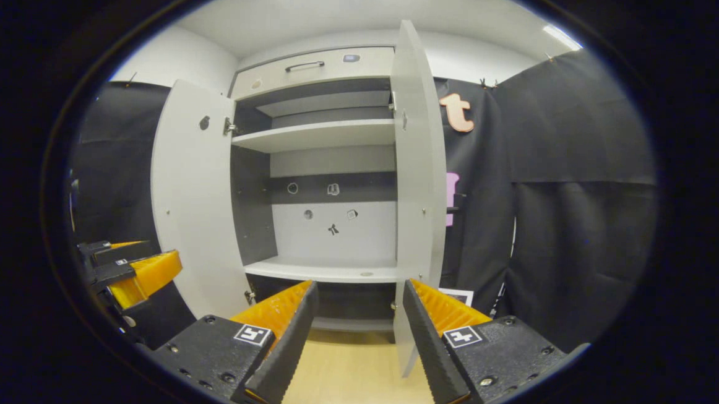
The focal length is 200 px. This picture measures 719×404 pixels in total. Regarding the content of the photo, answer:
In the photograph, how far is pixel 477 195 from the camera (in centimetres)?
92.6

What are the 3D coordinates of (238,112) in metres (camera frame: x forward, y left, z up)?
(0.507, 0.401, 0.339)

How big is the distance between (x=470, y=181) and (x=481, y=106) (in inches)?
21.40

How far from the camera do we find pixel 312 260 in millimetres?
760

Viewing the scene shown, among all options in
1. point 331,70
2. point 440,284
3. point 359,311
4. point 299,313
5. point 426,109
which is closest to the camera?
point 299,313

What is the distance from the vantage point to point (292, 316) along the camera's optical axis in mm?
91

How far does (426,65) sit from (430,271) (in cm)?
24.9

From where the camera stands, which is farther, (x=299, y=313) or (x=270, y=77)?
(x=270, y=77)

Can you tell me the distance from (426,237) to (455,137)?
37.66 inches

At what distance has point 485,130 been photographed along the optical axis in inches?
35.32

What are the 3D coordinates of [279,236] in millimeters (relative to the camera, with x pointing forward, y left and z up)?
(825, 356, -171)

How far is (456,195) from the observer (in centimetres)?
94.0

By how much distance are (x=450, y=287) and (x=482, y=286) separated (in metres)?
0.235

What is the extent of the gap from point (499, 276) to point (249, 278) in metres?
1.347

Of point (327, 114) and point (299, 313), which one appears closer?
point (299, 313)

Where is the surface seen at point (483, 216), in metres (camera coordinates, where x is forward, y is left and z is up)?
(0.931, -0.678, -0.084)

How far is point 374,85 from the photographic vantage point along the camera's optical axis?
484mm

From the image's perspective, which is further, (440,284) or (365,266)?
(440,284)

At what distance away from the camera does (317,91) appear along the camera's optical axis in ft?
1.670

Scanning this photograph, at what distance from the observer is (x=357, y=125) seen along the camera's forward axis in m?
0.442

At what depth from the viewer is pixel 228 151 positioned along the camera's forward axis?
1.577ft

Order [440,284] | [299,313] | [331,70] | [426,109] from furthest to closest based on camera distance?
[440,284], [331,70], [426,109], [299,313]

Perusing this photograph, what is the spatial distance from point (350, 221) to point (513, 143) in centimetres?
102.4
